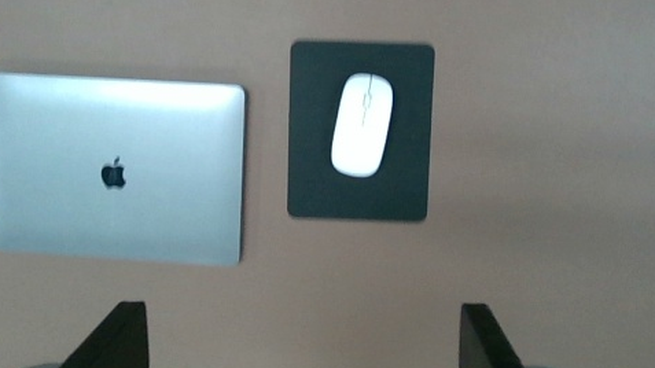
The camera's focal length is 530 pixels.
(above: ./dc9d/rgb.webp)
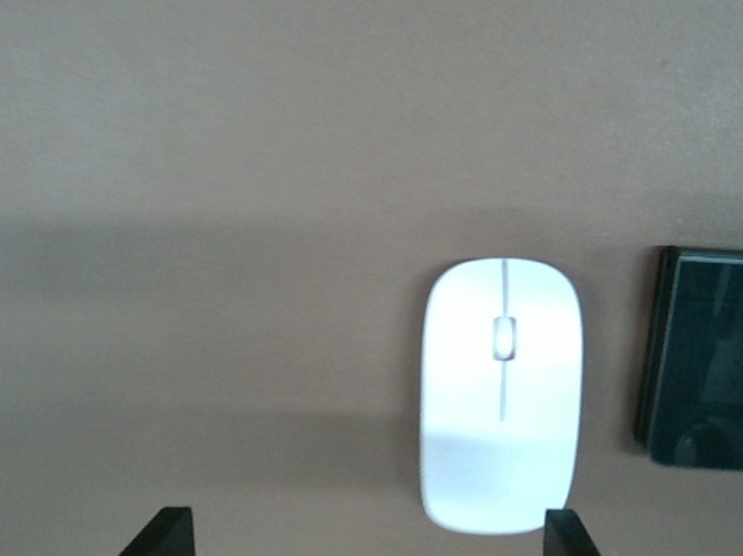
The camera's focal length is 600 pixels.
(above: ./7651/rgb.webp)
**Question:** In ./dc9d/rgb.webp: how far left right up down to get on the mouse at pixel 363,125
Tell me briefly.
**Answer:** Approximately 0.039 meters right and 0.029 meters up.

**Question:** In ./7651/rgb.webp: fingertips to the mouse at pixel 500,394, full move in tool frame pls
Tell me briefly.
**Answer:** 0.045 meters right, 0.030 meters up and 0.056 meters forward, gripper frame.

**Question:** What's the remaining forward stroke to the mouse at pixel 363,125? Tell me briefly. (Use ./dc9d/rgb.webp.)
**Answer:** Approximately 0.435 meters.

